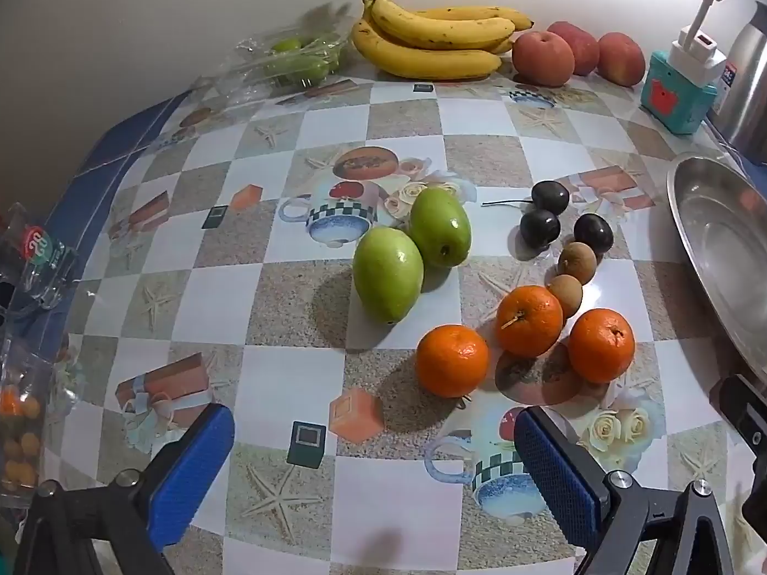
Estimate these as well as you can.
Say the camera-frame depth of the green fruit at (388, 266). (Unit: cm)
About 17 centimeters
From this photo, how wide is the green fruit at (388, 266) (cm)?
About 4 centimeters
